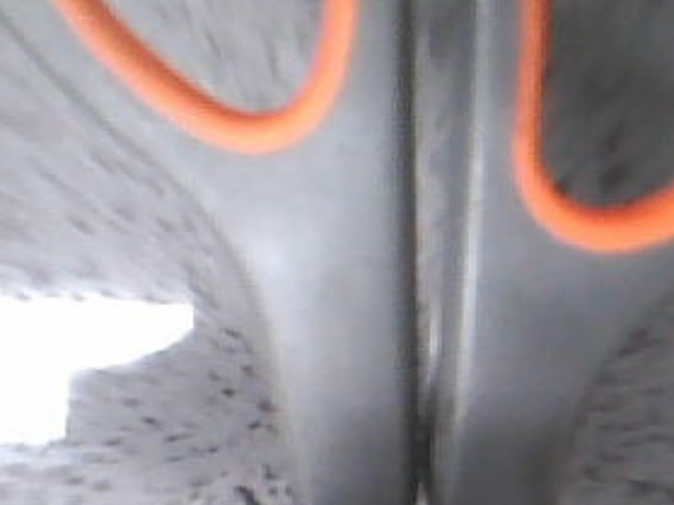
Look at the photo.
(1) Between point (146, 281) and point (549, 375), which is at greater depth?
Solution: That's point (146, 281).
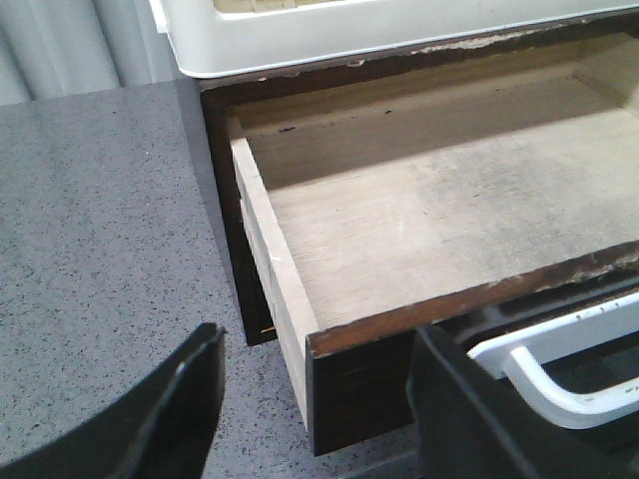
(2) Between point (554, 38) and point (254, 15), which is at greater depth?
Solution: That's point (554, 38).
